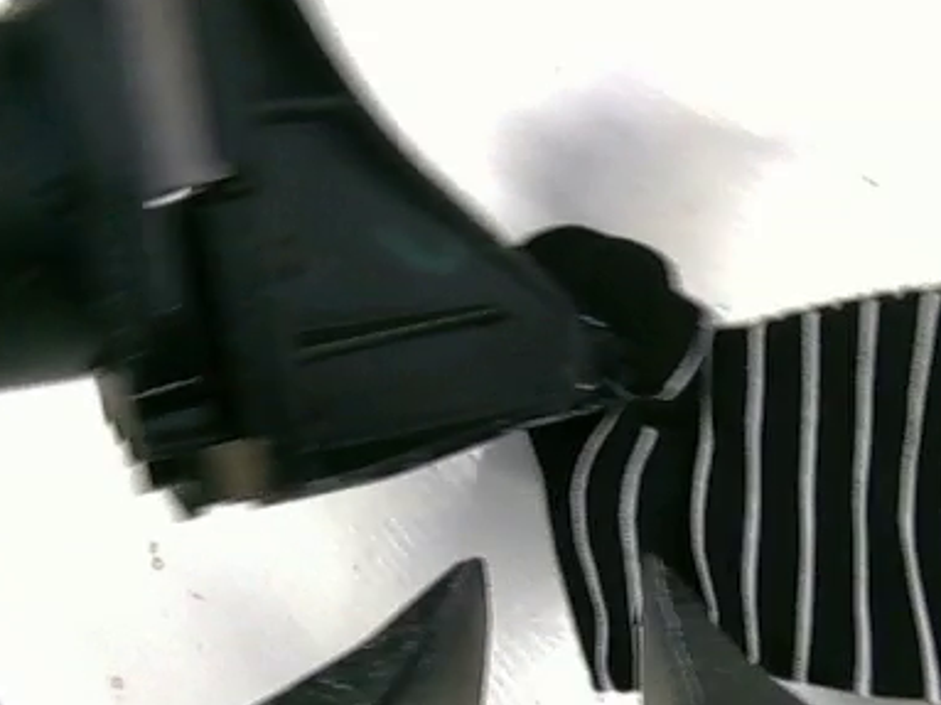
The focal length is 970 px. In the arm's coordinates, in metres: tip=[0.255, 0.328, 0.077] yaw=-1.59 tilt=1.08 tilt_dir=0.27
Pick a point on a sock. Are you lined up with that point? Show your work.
Sock: at (937, 497)
Spot straight below the gripper: (718, 591)
Gap right in the image ~ 0.046 m
Gap up in the image ~ 0.019 m
Image right, in the arm's axes = (cos(yaw), sin(yaw)) = (cos(-1.59), sin(-1.59)) = (-0.019, -1.000)
Image up, in the arm's axes = (-sin(yaw), cos(yaw)) = (1.000, -0.019)
Move = gap right * image right + gap up * image up = 0.046 * (-0.019, -1.000) + 0.019 * (1.000, -0.019) = (0.018, -0.046) m
Target = tip + move = (0.255, 0.328) + (0.018, -0.046) = (0.273, 0.282) m
Distance to move = sqrt(0.018**2 + (-0.046)**2) = 0.049 m
Lined up (within 0.02 m)? 0.049 >= 0.02, so no
